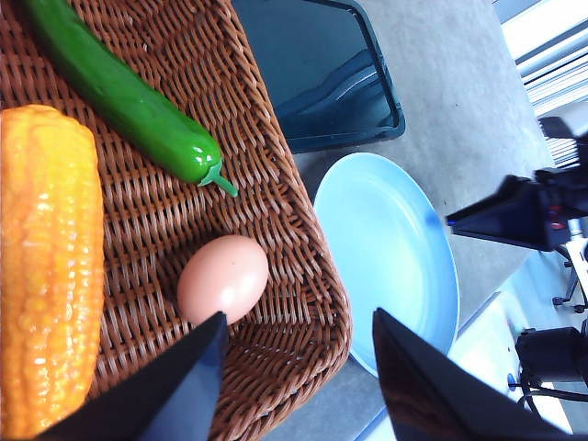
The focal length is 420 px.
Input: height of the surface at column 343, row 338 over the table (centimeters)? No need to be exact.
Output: 6cm
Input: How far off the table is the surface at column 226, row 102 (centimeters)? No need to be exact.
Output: 5cm
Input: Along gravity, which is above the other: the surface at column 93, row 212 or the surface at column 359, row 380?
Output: The surface at column 93, row 212
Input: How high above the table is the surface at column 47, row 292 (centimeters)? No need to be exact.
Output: 6cm
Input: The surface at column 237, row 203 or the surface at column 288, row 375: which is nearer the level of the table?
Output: The surface at column 237, row 203
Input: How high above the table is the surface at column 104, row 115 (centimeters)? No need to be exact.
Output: 2cm
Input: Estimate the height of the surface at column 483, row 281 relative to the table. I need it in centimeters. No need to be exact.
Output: 0cm
